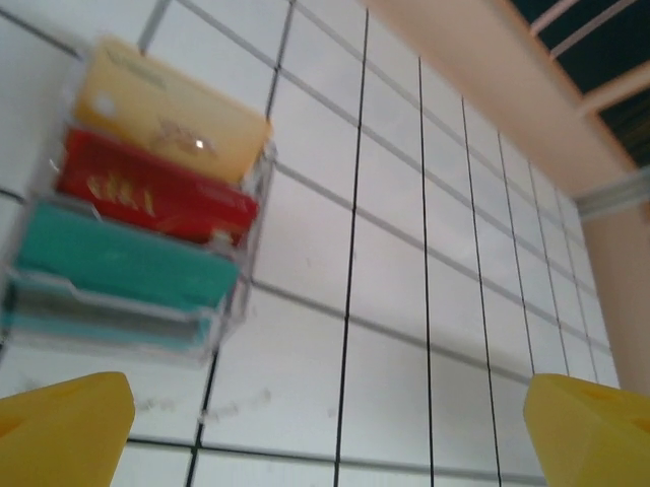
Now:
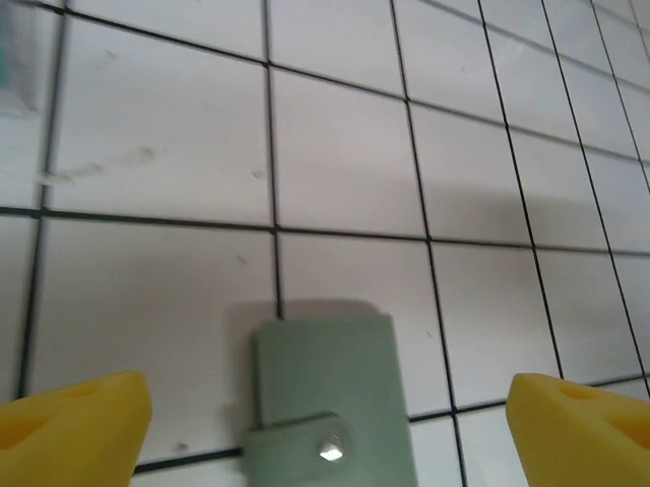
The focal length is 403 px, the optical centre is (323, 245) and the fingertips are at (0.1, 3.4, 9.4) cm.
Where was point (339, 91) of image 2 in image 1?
[387, 339]
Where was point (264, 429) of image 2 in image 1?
out of view
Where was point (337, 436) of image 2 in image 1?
out of view
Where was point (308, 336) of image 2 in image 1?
out of view
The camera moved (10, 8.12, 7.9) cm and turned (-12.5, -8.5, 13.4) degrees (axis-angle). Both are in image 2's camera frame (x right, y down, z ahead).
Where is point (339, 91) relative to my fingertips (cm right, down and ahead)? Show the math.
Match in image 1: (387, 339)
Lens distortion: small
Without the rotation = (387, 339) rotated by (12.5, 8.5, -13.4) degrees = (458, 227)
Shift in y = 227 - 91 = 136 px
Pixels from centre = 227 - 245 = -18 px
Depth = (focal length * move down - pixels from centre * move ahead) / shift = (403 * 8.12 - (-18) * 7.9) / 136 = (3272.36 - (-142.2)) / 136 = 3414.56 / 136 = 25.1 cm
Right of the camera = (x - centre x) * depth / focal length = (339 - 323) * 25.1 / 403 = 1.0 cm
Down from the camera = (y - centre y) * depth / focal length = (91 - 245) * 25.1 / 403 = -9.6 cm
From the fingertips = (right, down, depth) - fingertips = (1.0, -9.6, 25.1) - (0.1, 3.4, 9.4) = (0.9, -13.0, 15.7) cm
Between the fingers? no
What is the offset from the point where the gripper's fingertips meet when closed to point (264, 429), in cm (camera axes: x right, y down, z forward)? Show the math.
Match in image 1: out of view, so can't triangulate
Depth ~ 15.7 cm
Right of the camera = (x - centre x) * depth / focal length = (264 - 323) * 15.7 / 403 = -2.3 cm
Down from the camera = (y - centre y) * depth / focal length = (429 - 245) * 15.7 / 403 = 7.2 cm
From the fingertips = (right, down, depth) - fingertips = (-2.3, 7.2, 15.7) - (0.1, 3.4, 9.4) = (-2.4, 3.8, 6.3) cm
Between the fingers? no
